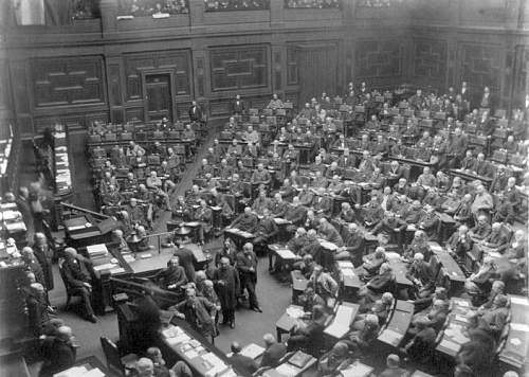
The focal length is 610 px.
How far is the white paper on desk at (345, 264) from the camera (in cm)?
1377.3
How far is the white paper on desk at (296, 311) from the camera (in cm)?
1198.4
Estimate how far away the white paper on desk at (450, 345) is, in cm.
1030.9
